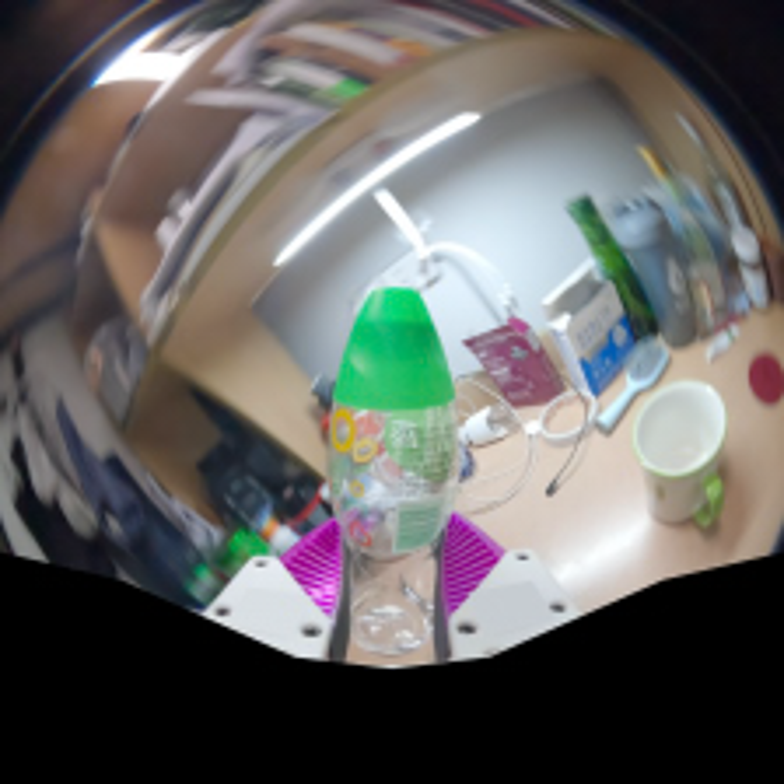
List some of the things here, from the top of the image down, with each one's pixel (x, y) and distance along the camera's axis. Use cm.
green bottle: [586, 215]; 31.7 cm
blue and white box: [593, 341]; 35.1 cm
maroon packet: [512, 355]; 43.2 cm
white cable: [484, 505]; 37.9 cm

